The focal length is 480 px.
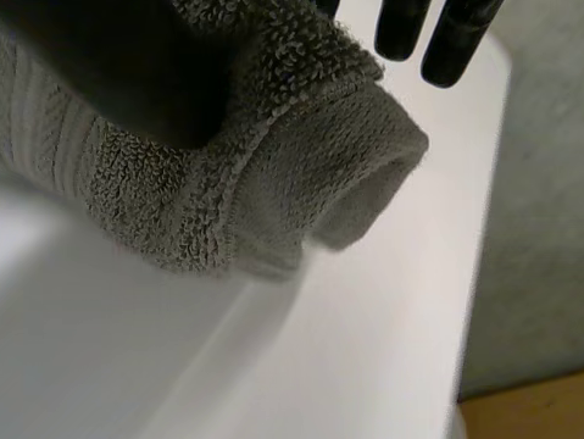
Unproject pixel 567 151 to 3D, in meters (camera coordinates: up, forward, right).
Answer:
(0.100, 0.729, 0.403)

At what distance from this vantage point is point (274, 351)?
0.26 metres

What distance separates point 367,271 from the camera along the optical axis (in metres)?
0.32

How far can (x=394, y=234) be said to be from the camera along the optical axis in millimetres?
351

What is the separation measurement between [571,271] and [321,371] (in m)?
0.73

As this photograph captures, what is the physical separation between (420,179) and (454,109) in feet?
0.45

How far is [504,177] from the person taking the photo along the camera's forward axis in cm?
79.0

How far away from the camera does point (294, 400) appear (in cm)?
25.9

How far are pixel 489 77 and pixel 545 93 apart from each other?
15.6 cm

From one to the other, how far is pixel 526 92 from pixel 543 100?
0.086 feet

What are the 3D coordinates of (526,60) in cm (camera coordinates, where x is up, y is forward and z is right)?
(22.0, 67.3, 32.2)

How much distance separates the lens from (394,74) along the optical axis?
44.8cm

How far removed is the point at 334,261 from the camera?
309 millimetres

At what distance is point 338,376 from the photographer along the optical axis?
0.921ft

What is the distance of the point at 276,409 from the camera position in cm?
25.1

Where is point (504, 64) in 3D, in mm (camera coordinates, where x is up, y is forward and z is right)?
(205, 639, 278)

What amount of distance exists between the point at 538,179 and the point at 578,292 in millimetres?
236

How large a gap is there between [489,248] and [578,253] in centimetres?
13.2
